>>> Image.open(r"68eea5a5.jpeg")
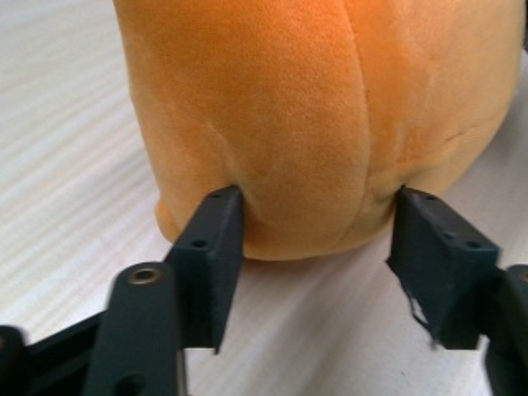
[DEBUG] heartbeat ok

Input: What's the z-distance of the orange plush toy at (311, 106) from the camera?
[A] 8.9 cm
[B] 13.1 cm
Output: A
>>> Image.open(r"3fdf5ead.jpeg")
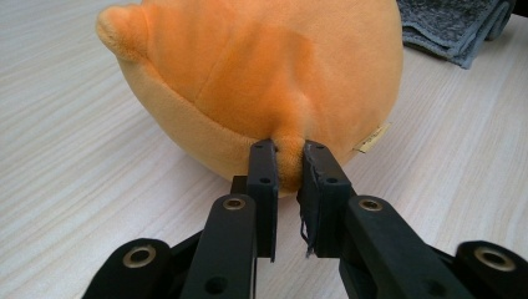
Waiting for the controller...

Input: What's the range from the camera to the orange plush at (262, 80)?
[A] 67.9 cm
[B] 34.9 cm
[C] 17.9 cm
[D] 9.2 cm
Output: D
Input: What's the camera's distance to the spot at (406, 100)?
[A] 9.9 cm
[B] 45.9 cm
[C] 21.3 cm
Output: C
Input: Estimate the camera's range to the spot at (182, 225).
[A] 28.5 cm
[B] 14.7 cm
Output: B
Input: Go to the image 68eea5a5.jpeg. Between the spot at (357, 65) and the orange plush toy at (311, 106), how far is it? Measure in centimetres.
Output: 1.5 cm
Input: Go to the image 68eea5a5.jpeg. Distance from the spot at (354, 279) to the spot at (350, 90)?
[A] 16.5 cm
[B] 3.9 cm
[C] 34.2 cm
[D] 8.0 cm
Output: D
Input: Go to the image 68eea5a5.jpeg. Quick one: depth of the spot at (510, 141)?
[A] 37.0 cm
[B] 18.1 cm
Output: B
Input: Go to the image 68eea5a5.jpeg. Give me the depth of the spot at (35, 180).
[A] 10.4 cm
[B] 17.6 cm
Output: B
